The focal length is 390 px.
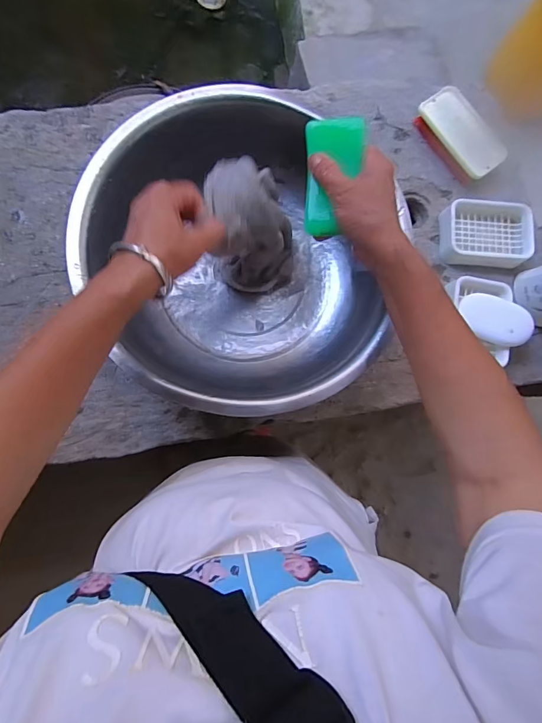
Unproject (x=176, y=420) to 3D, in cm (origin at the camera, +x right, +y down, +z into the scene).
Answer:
(-12.0, 7.5, 49.7)

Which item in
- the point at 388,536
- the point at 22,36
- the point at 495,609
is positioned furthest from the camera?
the point at 22,36

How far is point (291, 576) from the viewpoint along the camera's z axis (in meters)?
0.213

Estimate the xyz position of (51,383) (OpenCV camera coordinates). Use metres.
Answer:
(-0.151, 0.015, 0.268)

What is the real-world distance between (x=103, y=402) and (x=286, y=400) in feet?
0.823

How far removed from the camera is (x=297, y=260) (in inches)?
20.91

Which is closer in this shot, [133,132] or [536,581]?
[536,581]

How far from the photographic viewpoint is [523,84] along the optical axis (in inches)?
45.40

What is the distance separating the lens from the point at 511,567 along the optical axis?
0.234 metres

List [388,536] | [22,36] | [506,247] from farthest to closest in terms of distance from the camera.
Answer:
[22,36] → [388,536] → [506,247]

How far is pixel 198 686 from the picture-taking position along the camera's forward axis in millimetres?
162

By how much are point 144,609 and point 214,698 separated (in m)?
0.053

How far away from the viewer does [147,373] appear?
39.2cm

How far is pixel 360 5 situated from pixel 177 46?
71.3cm

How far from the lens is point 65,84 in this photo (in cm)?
140.5

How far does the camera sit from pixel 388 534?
1171 mm

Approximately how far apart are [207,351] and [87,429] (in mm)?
178

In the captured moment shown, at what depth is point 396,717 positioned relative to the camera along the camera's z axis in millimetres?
161

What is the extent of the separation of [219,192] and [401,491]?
3.533ft

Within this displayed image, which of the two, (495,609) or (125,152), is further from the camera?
(125,152)

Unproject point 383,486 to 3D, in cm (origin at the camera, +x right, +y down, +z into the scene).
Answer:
(34.7, 38.6, 120.2)

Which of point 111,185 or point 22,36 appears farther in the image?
point 22,36

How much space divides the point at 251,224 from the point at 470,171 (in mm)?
357
